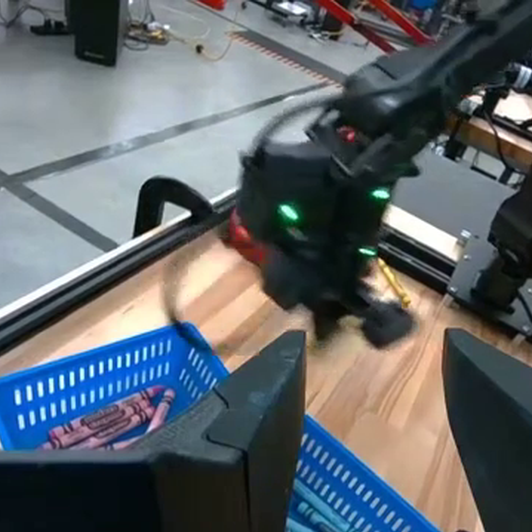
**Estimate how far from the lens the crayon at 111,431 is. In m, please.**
around 0.362 metres

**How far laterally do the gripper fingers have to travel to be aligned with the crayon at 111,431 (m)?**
left: 0.179 metres

